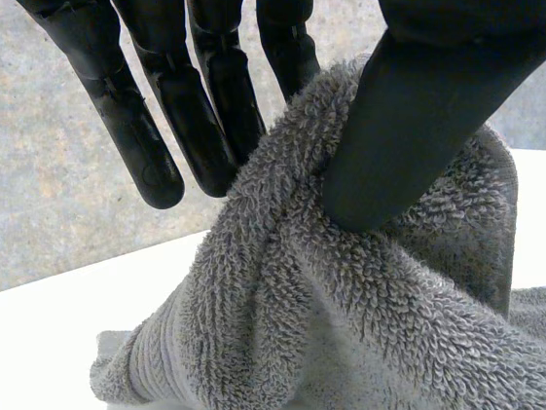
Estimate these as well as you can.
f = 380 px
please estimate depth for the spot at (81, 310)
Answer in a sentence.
The spot at (81, 310) sits 50.3 cm from the camera.
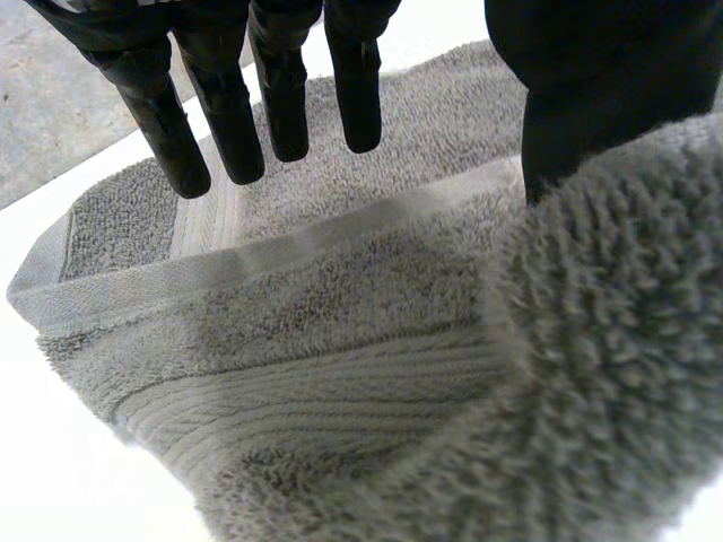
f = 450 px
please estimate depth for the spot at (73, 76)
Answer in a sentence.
The spot at (73, 76) sits 54.6 cm from the camera.
